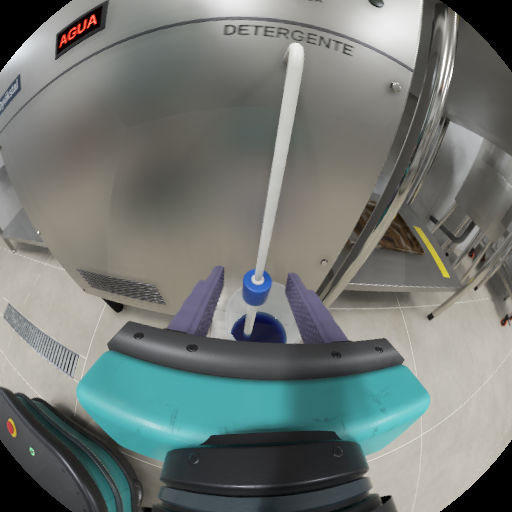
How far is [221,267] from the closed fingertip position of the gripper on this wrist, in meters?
0.039

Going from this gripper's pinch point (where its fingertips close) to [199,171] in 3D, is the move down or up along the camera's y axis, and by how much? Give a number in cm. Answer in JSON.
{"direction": "up", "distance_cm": 10.5}

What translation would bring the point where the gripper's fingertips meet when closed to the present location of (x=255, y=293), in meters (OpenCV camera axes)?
(0.000, 0.008, -0.035)

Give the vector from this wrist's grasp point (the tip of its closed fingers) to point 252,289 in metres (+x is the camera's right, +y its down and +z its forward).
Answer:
(-0.003, 0.004, -0.036)

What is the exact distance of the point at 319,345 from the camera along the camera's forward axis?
0.241 feet

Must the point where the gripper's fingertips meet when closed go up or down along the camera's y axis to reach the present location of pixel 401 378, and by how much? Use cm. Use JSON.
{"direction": "down", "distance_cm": 2.2}

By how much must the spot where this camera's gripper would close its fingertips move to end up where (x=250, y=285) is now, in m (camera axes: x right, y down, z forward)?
(-0.004, 0.001, -0.033)

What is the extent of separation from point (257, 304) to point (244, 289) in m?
0.023

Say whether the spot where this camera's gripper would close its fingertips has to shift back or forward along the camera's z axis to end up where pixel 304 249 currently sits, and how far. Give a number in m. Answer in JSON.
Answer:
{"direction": "forward", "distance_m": 0.024}

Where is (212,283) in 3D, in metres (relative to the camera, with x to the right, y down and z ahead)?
(-0.036, 0.023, 0.154)

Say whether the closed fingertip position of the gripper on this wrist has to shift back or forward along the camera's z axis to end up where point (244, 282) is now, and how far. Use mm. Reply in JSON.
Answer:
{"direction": "back", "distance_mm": 31}

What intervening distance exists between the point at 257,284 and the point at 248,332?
0.140 metres

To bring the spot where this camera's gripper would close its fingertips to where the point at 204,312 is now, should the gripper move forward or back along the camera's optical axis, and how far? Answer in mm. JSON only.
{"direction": "back", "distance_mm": 95}

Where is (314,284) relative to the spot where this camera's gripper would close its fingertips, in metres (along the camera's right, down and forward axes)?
(0.093, 0.019, 0.081)

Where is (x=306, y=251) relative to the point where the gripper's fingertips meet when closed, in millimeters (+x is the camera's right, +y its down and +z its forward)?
(64, -32, 26)

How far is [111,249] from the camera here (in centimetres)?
25.0

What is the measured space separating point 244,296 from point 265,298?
21mm

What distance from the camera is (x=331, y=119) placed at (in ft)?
0.383

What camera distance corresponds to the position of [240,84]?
0.101 metres

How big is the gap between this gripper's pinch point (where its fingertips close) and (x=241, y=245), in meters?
0.049
